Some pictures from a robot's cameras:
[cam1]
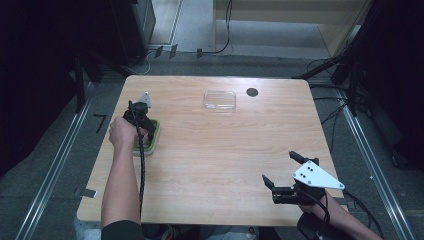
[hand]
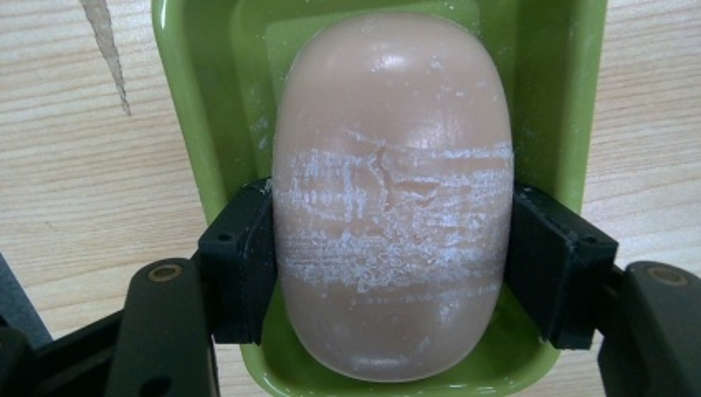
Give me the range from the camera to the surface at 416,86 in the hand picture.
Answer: 6.9 centimeters
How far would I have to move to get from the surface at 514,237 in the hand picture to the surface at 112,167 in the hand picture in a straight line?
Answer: 13.0 centimeters
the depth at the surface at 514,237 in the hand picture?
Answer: 8.3 centimeters
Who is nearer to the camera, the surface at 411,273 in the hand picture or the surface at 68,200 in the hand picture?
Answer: The surface at 411,273 in the hand picture
